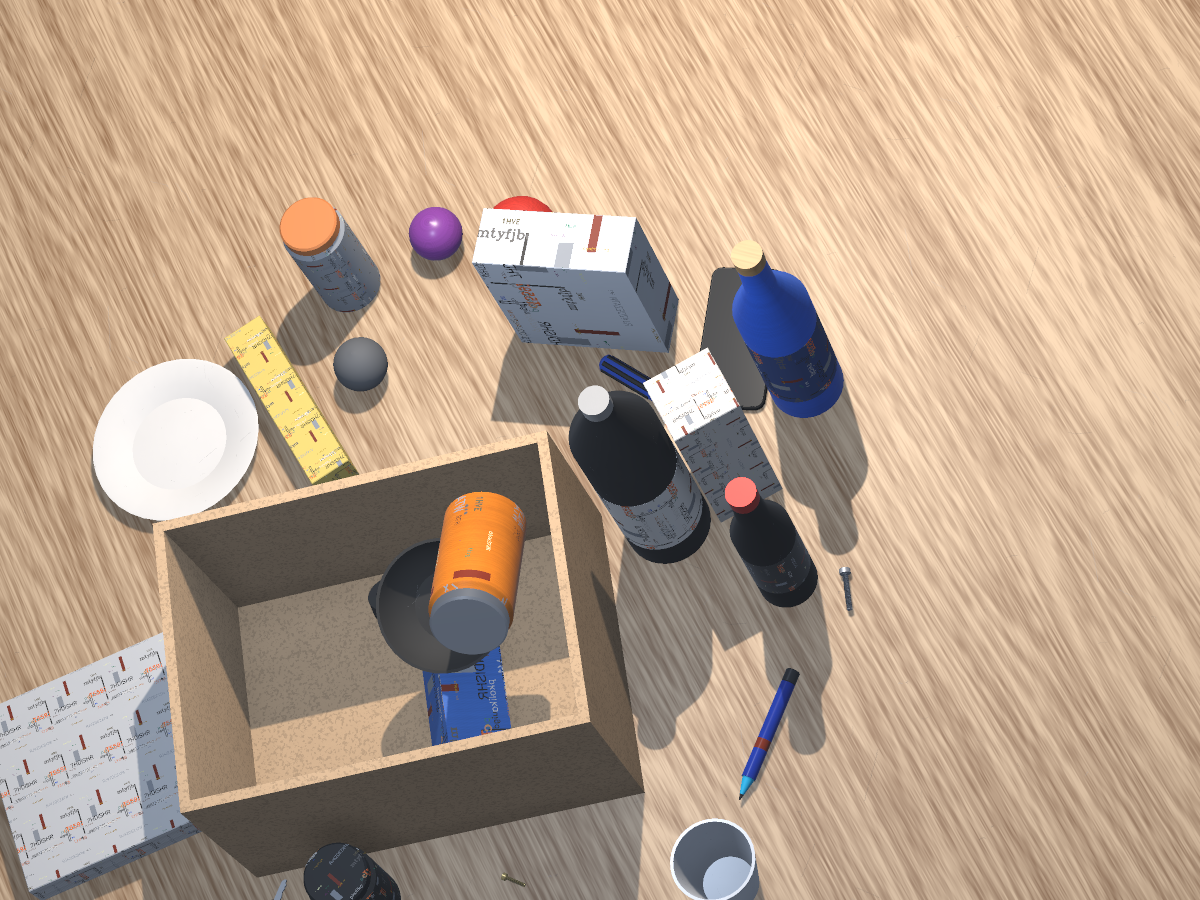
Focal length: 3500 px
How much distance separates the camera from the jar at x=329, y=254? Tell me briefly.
The jar at x=329, y=254 sits 358 cm from the camera.
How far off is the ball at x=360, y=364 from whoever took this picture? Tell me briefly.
From the viewpoint of this photo, the ball at x=360, y=364 is 361 cm away.
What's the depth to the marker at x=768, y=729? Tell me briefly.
The camera sees the marker at x=768, y=729 at a depth of 339 cm.
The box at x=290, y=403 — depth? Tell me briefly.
From the lens, the box at x=290, y=403 is about 363 cm away.
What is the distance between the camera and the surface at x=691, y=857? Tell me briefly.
From the lens, the surface at x=691, y=857 is about 333 cm away.
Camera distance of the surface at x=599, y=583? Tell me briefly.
The depth of the surface at x=599, y=583 is 343 cm.
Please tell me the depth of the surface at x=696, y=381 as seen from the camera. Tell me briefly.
Measured from the camera, the surface at x=696, y=381 is 333 cm away.
